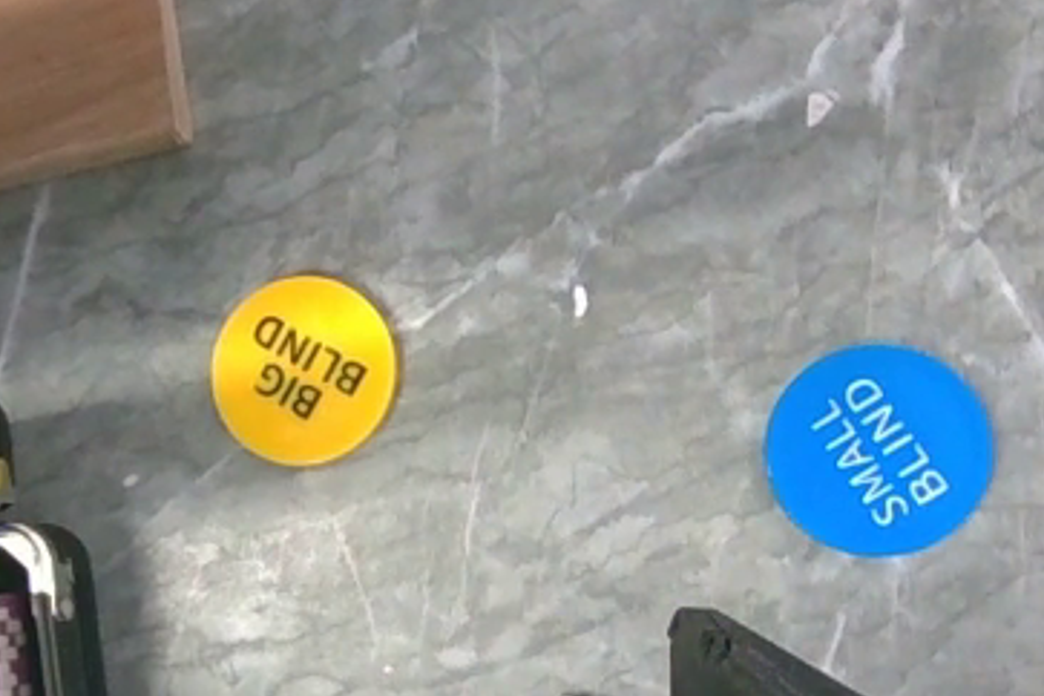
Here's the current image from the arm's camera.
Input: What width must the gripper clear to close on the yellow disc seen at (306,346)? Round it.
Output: around 5 cm
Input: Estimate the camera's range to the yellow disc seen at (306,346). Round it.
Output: around 33 cm
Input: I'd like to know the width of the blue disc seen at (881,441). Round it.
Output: around 5 cm
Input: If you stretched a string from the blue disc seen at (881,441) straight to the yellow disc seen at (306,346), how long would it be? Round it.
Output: around 14 cm
